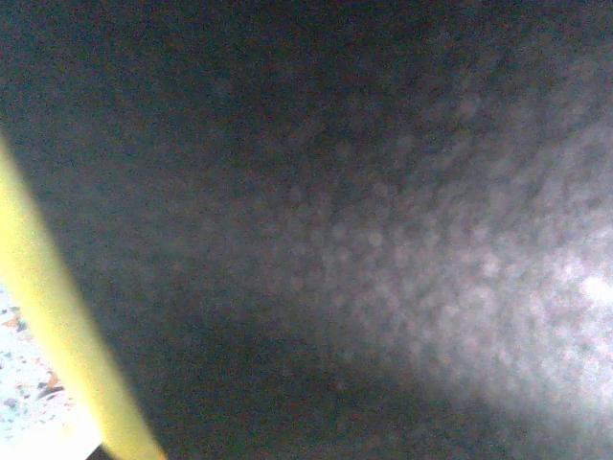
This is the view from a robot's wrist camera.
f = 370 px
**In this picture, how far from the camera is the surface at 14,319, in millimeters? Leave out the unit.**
67

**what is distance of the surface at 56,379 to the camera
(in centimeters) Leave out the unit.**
7.4

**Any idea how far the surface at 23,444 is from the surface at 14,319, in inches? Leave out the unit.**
1.1

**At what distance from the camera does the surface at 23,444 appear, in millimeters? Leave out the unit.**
73

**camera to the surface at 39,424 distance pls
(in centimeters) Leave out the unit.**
7.4

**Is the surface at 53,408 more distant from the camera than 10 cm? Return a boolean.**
False

